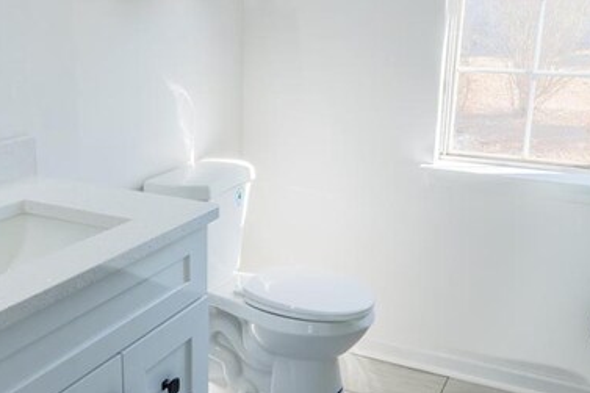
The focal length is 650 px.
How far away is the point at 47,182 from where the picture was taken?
165cm

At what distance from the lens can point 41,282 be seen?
1027mm

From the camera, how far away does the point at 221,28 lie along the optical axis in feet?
8.22

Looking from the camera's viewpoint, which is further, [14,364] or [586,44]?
[586,44]

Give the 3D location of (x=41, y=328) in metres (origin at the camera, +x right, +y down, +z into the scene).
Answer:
(-0.41, 0.21, 1.03)

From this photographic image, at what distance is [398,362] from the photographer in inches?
107

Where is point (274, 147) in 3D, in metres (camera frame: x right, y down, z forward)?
(-0.09, -0.20, 2.72)

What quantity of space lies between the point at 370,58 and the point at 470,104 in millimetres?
402

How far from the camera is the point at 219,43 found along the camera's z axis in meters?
2.51

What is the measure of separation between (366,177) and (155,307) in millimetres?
1407

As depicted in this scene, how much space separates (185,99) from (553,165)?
4.34 feet

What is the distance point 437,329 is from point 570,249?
58 cm

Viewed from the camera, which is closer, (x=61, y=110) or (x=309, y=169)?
(x=61, y=110)

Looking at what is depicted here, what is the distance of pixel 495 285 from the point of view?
2.50 m

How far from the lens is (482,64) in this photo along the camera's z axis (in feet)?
7.89

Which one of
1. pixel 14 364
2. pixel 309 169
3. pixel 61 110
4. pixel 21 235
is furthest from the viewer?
pixel 309 169

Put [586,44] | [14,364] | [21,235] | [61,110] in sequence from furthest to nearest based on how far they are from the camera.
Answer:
[586,44]
[61,110]
[21,235]
[14,364]

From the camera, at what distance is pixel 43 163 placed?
1741mm

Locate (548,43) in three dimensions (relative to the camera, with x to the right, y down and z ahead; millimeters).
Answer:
(859, -526, 2312)

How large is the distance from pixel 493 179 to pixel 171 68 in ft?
3.95

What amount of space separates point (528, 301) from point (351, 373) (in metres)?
0.72

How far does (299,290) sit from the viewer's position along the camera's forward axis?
214cm

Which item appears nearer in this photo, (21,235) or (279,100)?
(21,235)
